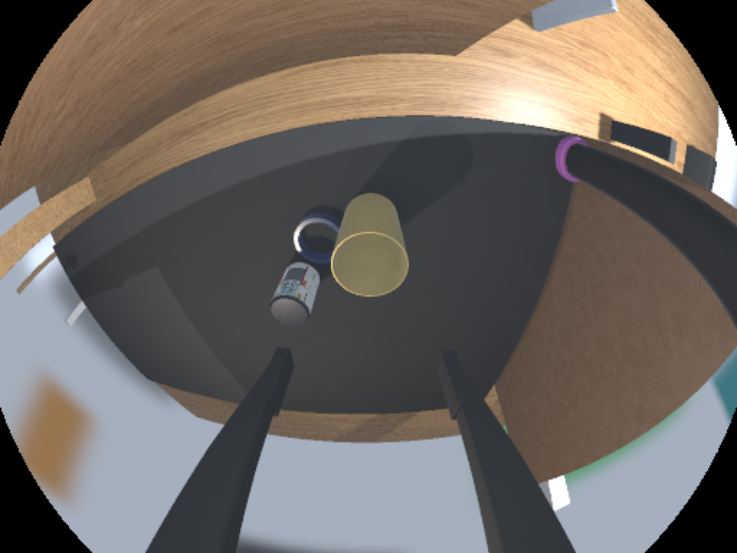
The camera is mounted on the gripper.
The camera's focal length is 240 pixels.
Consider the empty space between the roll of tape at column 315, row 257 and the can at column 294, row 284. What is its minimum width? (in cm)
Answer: 2.2
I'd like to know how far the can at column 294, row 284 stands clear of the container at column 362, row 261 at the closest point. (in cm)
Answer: 10.5
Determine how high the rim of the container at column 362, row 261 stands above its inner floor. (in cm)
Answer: 14.9
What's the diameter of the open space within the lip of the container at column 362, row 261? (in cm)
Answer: 9.1
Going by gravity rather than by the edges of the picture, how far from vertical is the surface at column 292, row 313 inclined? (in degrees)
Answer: 90
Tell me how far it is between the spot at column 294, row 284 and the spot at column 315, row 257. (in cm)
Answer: 6.9
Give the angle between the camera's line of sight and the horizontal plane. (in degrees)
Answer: 54
